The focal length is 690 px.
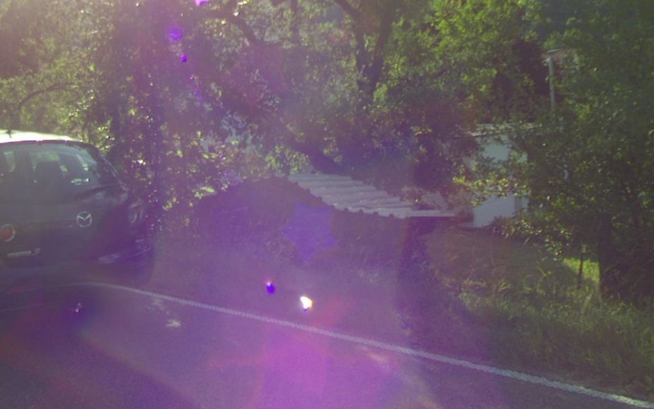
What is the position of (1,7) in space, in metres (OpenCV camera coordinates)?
(-10.25, -6.01, 20.15)

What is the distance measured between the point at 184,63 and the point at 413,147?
336 centimetres

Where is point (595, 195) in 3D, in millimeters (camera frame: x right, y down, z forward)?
(2582, -124, 7437)

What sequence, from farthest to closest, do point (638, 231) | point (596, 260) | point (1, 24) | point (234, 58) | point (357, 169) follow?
1. point (1, 24)
2. point (596, 260)
3. point (357, 169)
4. point (234, 58)
5. point (638, 231)

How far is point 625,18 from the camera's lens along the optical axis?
645cm

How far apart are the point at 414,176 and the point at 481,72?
214 centimetres

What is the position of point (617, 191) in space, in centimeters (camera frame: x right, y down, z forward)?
(256, -15, 685)

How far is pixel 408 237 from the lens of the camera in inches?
334

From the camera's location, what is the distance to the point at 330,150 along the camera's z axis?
12.4 meters

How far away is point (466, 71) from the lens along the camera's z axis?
11.8 m

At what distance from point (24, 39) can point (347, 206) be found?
1542 cm

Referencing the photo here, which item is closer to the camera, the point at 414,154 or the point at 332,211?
the point at 332,211

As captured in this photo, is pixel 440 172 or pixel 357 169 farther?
pixel 357 169

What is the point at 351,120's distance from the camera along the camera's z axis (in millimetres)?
11182

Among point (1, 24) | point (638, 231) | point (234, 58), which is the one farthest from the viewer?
point (1, 24)

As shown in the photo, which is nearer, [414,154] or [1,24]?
[414,154]

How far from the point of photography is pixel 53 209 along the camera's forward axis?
15.5 feet

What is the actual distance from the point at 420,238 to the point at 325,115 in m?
3.06

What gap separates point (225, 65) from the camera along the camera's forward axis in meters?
9.46

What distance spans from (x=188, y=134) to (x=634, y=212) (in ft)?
19.3

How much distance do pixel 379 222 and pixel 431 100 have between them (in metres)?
3.57

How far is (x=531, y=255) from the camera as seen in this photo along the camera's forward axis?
47.6ft

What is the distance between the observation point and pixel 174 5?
29.2ft
